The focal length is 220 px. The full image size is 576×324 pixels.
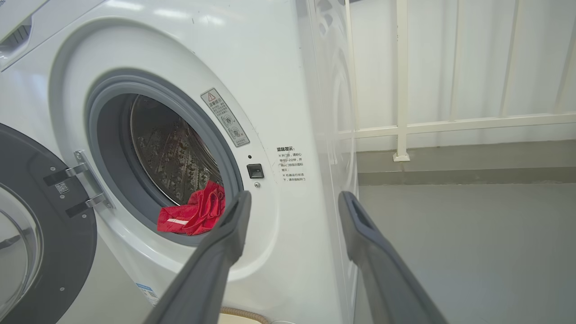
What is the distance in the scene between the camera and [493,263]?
54.5 centimetres

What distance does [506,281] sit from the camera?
0.496 meters

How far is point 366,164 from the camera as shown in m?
0.953

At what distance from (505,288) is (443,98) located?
0.632 metres

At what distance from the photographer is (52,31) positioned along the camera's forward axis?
0.281m

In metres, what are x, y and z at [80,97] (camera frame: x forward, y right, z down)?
(0.343, -0.335, -0.105)

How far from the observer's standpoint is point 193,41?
0.743ft

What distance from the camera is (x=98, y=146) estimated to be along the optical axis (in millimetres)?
382

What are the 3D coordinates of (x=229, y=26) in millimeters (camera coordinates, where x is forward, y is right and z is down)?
(209, -56, -130)

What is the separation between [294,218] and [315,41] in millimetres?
206

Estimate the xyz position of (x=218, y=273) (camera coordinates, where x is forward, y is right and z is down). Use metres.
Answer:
(0.065, -0.020, 0.033)

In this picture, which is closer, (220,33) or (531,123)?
(220,33)

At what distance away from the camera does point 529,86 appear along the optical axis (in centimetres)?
72.8

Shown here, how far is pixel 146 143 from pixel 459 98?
102.7cm

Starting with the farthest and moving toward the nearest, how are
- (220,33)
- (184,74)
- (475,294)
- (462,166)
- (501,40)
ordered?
(462,166) → (501,40) → (475,294) → (184,74) → (220,33)

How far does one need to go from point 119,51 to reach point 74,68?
109mm

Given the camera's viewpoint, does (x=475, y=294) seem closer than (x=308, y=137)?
No

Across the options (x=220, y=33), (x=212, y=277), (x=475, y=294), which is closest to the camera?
(x=212, y=277)

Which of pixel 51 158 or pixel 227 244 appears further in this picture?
pixel 51 158

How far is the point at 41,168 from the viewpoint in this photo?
14.24 inches

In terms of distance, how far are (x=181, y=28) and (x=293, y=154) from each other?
0.177m

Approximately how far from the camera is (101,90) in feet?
1.048

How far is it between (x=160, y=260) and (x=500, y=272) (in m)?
0.800
